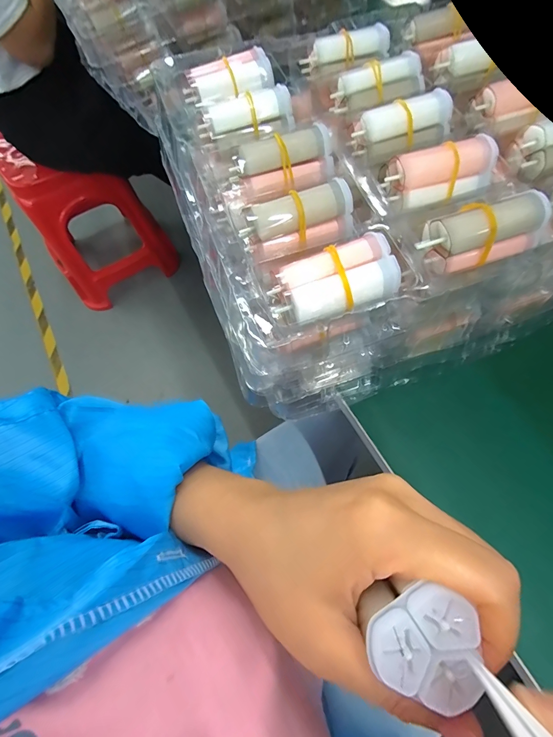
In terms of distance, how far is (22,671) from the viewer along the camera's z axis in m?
0.108

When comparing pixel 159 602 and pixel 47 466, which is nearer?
pixel 159 602

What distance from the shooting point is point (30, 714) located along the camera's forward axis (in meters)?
0.112

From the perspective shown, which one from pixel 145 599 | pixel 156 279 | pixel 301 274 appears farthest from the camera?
pixel 156 279

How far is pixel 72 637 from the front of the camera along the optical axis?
0.121 m

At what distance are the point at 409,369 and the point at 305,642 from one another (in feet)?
0.781

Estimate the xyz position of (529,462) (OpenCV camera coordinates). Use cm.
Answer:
(39.8, 14.7, 54.3)

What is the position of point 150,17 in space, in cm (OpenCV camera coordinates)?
(-15.9, -44.1, 43.3)

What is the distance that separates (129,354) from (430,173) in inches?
46.64

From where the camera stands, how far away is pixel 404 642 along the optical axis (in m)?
0.109

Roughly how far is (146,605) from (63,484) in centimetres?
8.5

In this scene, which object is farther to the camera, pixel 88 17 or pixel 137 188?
pixel 137 188

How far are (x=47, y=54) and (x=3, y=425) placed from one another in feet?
2.475

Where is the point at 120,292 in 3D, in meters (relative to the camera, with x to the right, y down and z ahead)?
(-0.504, -0.245, 1.115)

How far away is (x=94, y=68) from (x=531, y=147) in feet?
1.788

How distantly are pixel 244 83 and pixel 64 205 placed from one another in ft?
2.570

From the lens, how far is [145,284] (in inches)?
45.19

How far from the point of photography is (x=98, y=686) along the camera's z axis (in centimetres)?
12.8

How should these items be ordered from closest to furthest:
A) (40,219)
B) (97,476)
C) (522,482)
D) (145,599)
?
(145,599)
(97,476)
(522,482)
(40,219)

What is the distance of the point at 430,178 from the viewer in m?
0.219

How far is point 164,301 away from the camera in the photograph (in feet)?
3.867

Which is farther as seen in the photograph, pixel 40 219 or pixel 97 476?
pixel 40 219

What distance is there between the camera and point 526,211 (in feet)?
0.651
